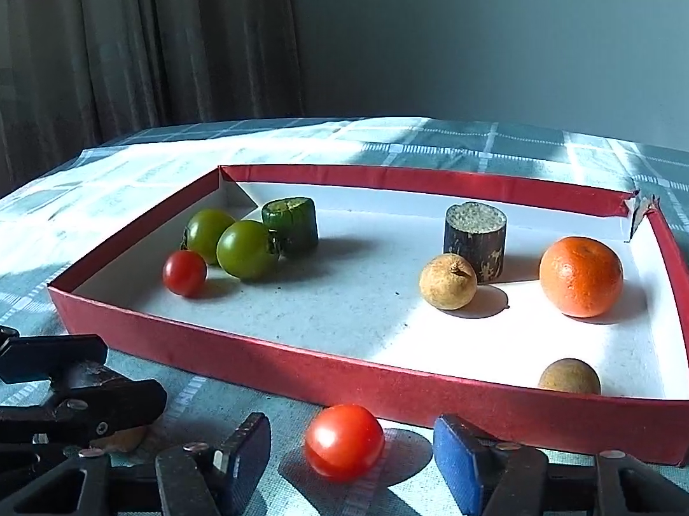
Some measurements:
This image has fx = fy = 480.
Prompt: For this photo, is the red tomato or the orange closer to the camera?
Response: The red tomato is in front.

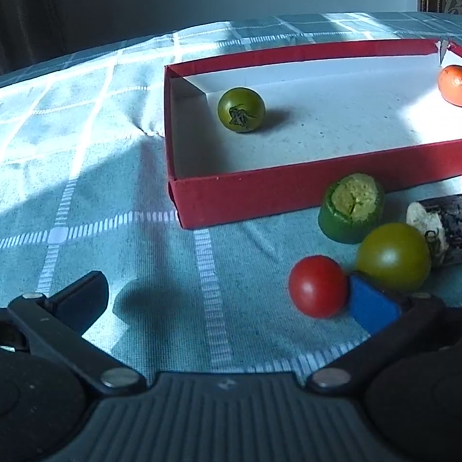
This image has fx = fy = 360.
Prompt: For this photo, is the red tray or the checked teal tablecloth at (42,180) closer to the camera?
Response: The red tray is in front.

